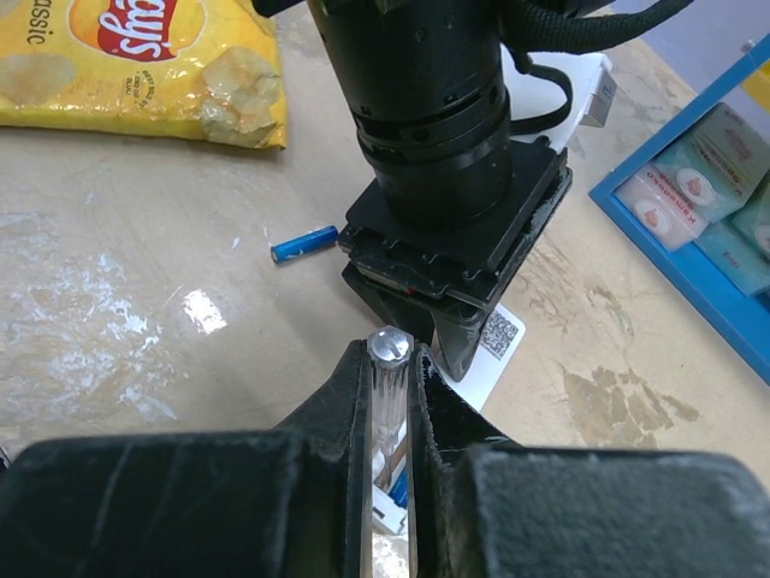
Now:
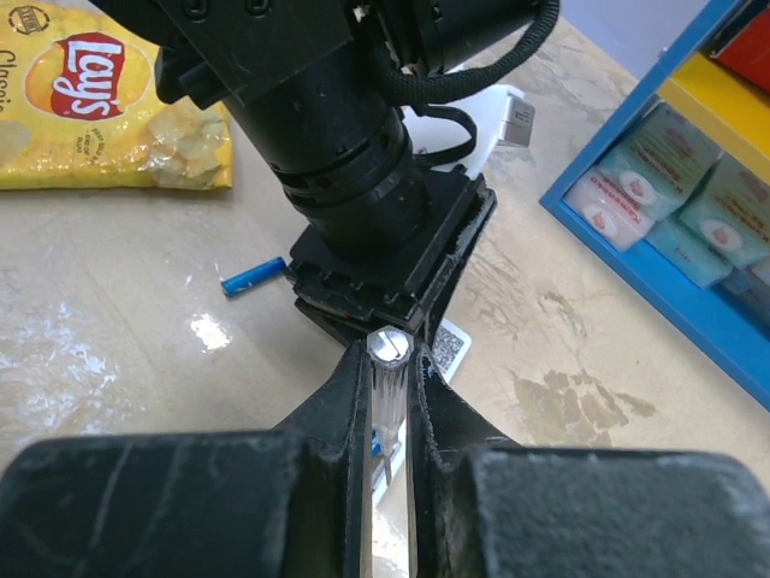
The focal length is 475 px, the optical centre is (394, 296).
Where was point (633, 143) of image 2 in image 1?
[695, 141]
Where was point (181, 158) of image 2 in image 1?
[234, 111]
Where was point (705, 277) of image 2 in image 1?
[752, 285]
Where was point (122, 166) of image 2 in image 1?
[172, 114]
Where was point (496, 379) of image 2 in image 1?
[546, 372]
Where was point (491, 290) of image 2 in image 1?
[541, 280]
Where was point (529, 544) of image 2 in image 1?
on the gripper
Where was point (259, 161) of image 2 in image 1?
[310, 125]
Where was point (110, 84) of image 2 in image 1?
[161, 26]
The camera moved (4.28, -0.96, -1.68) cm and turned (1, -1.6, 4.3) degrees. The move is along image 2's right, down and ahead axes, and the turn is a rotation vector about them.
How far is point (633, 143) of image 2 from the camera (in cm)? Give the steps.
Same point in image 1: (695, 141)
Lens distortion: small
Without the rotation = (695, 141) rotated by (-1, 1.6, -4.3) degrees = (700, 125)
Disparity in x = 700 - 633 = 67 px
Pixels from centre = 700 - 394 = 306 px
Depth = (focal length * move right - pixels from centre * move ahead) / disparity = (475 * 4.28 - 306 * (-1.68)) / 67 = (2033 - (-514.08)) / 67 = 2547.08 / 67 = 38.0 cm
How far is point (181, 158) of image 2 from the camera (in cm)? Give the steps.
Same point in image 1: (234, 111)
Lens distortion: small
Without the rotation = (234, 111) rotated by (-1, 1.6, -4.3) degrees = (237, 134)
Disparity in x = 237 - 181 = 56 px
Pixels from centre = 237 - 394 = -157 px
Depth = (focal length * move right - pixels from centre * move ahead) / disparity = (475 * 4.28 - (-157) * (-1.68)) / 56 = (2033 - 263.76) / 56 = 1769.24 / 56 = 31.6 cm
